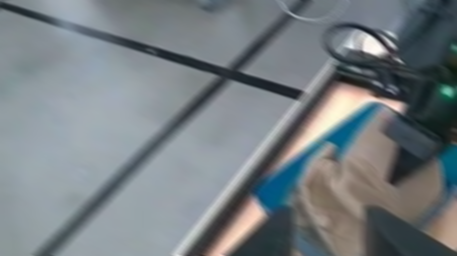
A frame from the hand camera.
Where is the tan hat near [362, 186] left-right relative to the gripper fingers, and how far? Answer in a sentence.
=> The arm's lateral step to align the jaws with the tan hat near [362, 186] is 2.9 inches right.
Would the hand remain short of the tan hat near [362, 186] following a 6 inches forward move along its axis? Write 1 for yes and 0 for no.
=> 1
